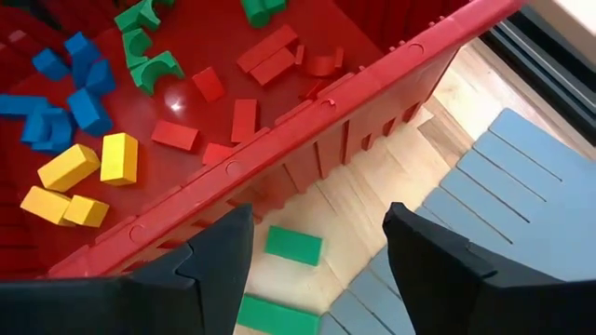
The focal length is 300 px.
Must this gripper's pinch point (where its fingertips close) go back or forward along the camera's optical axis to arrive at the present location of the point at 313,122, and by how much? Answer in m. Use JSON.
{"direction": "forward", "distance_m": 0.068}

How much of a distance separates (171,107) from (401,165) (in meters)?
0.321

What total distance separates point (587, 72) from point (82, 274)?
537mm

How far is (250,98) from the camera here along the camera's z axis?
0.417 meters

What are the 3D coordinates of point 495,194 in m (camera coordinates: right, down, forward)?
(0.229, 0.034, 0.345)

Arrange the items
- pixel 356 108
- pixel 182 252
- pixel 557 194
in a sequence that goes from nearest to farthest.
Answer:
pixel 182 252 < pixel 356 108 < pixel 557 194

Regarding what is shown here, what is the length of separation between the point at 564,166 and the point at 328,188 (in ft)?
0.897

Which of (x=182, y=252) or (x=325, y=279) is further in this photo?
(x=325, y=279)

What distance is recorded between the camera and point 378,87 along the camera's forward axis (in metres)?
0.179

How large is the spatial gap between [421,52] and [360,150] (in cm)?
20.1

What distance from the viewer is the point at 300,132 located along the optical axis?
0.176 m

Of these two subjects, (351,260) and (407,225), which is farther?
(351,260)

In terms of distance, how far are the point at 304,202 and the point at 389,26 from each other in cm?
23.8

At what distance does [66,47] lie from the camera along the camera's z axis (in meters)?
0.463

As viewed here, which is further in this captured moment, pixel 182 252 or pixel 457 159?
pixel 457 159

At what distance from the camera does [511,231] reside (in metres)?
0.331

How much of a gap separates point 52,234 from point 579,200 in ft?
2.088

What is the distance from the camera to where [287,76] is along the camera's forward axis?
16.55 inches

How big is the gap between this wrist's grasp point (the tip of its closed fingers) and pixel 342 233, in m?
0.253

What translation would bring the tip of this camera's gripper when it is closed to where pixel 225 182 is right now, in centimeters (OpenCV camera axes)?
(-5.1, -0.8, 6.4)

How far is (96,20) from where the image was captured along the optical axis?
0.461 metres

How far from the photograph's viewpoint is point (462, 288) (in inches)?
2.50

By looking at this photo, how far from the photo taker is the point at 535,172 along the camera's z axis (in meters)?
0.346

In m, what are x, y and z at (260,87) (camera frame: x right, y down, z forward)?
(-0.051, -0.107, 0.420)

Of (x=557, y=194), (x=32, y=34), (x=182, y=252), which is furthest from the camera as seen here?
(x=32, y=34)

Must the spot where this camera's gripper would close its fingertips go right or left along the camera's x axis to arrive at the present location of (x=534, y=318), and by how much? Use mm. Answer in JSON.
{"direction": "right", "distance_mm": 27}

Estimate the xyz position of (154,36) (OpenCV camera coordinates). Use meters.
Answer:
(-0.222, -0.200, 0.468)
